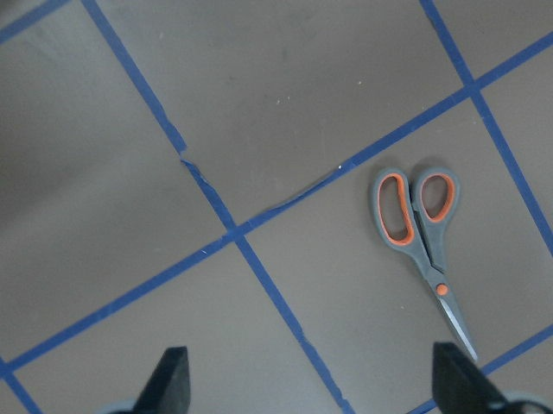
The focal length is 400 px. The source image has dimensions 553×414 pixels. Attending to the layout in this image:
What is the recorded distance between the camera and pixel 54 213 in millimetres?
339

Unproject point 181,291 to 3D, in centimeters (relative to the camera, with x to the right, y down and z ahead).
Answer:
(-8.5, 7.3, 35.2)

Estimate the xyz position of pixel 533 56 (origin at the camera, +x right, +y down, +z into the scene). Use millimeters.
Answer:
(220, -131, 342)

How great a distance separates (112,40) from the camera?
12.79 inches

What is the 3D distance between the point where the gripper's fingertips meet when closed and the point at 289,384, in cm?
23.2

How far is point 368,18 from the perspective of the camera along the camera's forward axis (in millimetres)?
332

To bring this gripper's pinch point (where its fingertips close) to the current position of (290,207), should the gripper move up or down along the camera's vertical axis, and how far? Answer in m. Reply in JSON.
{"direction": "up", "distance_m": 0.059}

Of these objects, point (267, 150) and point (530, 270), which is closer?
point (267, 150)

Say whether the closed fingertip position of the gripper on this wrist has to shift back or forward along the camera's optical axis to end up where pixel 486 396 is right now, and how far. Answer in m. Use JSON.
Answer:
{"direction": "back", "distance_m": 0.051}

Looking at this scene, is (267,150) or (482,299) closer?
(267,150)

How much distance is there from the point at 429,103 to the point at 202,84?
19.3 centimetres

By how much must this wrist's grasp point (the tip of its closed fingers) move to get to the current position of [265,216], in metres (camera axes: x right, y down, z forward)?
(-0.022, -0.051, 0.188)

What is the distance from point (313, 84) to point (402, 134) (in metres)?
0.088

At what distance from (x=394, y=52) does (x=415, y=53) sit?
18 mm

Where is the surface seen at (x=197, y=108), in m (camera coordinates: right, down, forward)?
(-0.067, -0.084, 0.334)

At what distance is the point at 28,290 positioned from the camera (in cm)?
34.5

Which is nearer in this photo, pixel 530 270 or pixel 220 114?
pixel 220 114

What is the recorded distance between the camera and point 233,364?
0.363m

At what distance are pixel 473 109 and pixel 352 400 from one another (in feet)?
0.934

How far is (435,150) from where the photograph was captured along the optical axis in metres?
0.348

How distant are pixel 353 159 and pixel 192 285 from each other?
0.178 m

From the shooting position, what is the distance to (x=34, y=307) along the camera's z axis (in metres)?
0.347

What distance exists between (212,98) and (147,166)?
0.259 ft

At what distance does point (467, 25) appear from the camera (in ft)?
1.105

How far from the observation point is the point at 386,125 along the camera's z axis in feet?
1.128
